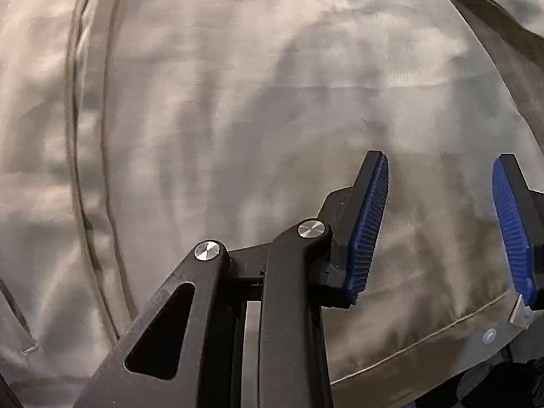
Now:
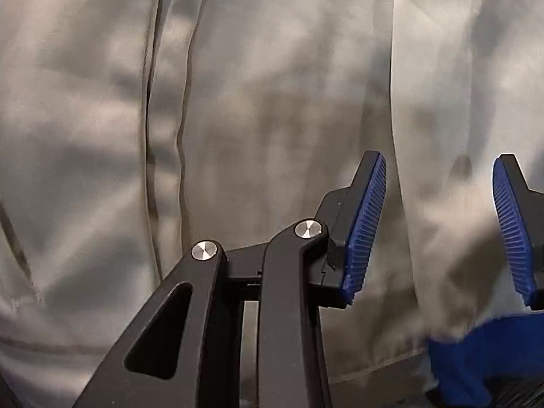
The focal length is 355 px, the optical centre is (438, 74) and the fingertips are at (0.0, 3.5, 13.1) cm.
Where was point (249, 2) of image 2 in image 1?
[141, 83]
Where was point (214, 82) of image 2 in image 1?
[124, 156]
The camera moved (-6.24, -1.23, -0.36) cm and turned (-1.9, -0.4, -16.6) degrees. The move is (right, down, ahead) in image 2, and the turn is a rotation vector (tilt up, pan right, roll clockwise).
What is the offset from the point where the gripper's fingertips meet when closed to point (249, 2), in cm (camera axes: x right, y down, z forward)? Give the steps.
In image 1: (141, 83)
Lens distortion: too large to triangulate
Depth by eye: about 13.6 cm
Right of the camera: about -8.2 cm
Down from the camera: about -3.1 cm
From the fingertips = (right, down, depth) - fingertips = (-8.2, -3.1, 13.6) - (0.0, 3.5, 13.1) = (-8.2, -6.6, 0.5) cm
Between the fingers? no
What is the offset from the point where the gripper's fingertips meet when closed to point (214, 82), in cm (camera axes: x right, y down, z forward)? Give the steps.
In image 1: (124, 156)
Lens distortion: too large to triangulate
Depth by eye: about 11.7 cm
Right of the camera: about -8.6 cm
Down from the camera: about 0.3 cm
From the fingertips = (right, down, depth) - fingertips = (-8.6, 0.3, 11.7) - (0.0, 3.5, 13.1) = (-8.6, -3.2, -1.4) cm
Between the fingers? no
